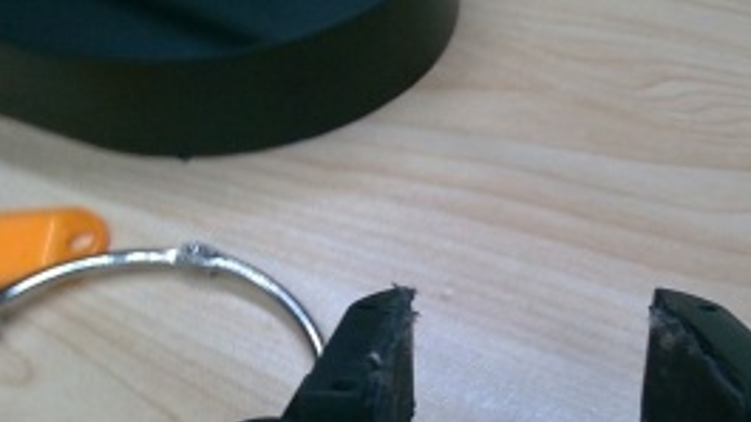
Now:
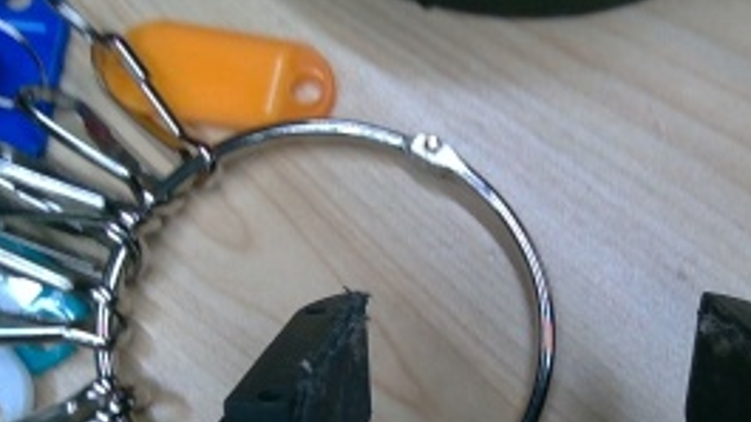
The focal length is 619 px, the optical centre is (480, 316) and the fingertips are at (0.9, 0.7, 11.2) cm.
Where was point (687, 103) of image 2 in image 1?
[418, 174]
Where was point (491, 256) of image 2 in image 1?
[268, 327]
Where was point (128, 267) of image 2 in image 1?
out of view
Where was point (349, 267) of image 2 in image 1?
[133, 371]
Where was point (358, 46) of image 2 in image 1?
[127, 200]
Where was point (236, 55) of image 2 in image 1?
[10, 227]
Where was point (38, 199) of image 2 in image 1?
out of view
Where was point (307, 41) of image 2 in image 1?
[79, 205]
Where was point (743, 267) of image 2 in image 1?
[497, 278]
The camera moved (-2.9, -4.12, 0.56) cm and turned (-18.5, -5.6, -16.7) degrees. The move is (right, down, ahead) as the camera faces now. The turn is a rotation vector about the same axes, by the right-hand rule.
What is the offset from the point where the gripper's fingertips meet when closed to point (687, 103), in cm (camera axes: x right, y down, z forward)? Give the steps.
Same point in image 1: (418, 174)
Lens distortion: small
With the camera's turn undone = (418, 174) rotated by (18.5, 5.6, 16.7) degrees = (555, -64)
Shift in y = -64 - 103 = -167 px
Pixels from centre = -64 - 316 = -380 px
Depth = (focal length · move down - pixels from centre · move ahead) / shift = (619 · (-4.12) - (-380) · 0.56) / (-167) = (-2550.28 - (-212.8)) / (-167) = -2337.48 / (-167) = 14.0 cm
Right of the camera = (x - centre x) · depth / focal length = (687 - 480) · 14.0 / 619 = 4.7 cm
Down from the camera = (y - centre y) · depth / focal length = (103 - 316) · 14.0 / 619 = -4.8 cm
From the fingertips = (right, down, depth) - fingertips = (4.7, -4.8, 14.0) - (0.9, 0.7, 11.2) = (3.8, -5.5, 2.8) cm
Between the fingers? no
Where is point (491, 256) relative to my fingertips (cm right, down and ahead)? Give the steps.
Same point in image 1: (268, 327)
Lens distortion: small
With the camera's turn undone = (268, 327) rotated by (18.5, 5.6, 16.7) degrees = (358, 70)
Shift in y = 70 - 256 = -186 px
Pixels from centre = 70 - 316 = -246 px
Depth = (focal length · move down - pixels from centre · move ahead) / shift = (619 · (-4.12) - (-246) · 0.56) / (-186) = (-2550.28 - (-137.76)) / (-186) = -2412.52 / (-186) = 13.0 cm
Right of the camera = (x - centre x) · depth / focal length = (491 - 480) · 13.0 / 619 = 0.2 cm
Down from the camera = (y - centre y) · depth / focal length = (256 - 316) · 13.0 / 619 = -1.3 cm
From the fingertips = (right, down, depth) - fingertips = (0.2, -1.3, 13.0) - (0.9, 0.7, 11.2) = (-0.7, -2.0, 1.8) cm
Between the fingers? no
